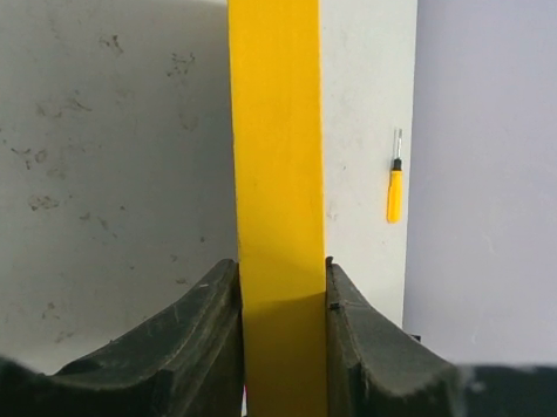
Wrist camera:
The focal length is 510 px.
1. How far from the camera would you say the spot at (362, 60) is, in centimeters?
71.3 centimeters.
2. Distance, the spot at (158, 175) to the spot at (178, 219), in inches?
1.8 inches.
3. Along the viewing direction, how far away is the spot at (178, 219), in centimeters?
45.8 centimeters.
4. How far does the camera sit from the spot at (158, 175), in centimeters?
43.8 centimeters.
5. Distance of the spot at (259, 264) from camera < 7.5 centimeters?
No.
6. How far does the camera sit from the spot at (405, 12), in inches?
32.1 inches.
